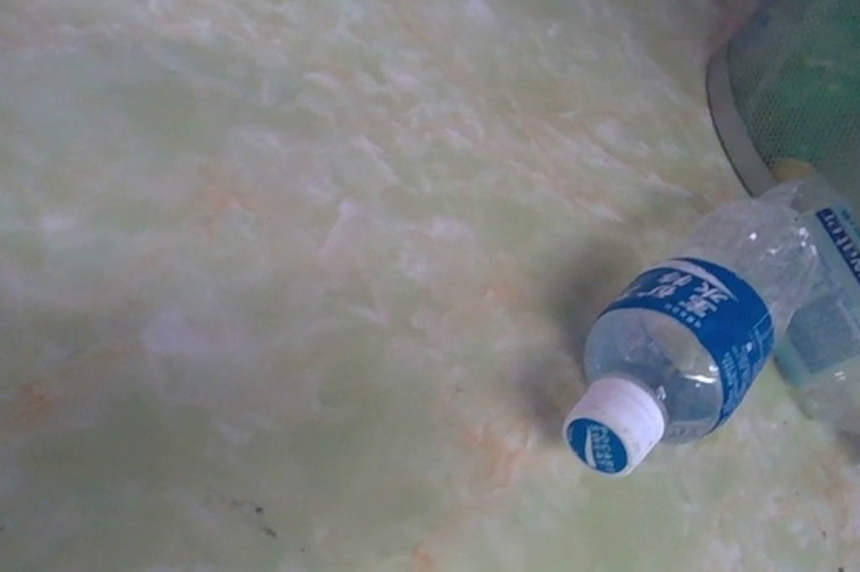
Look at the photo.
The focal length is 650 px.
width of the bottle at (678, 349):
60 millimetres.
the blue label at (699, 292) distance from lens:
242 millimetres.
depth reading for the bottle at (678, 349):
232 millimetres.
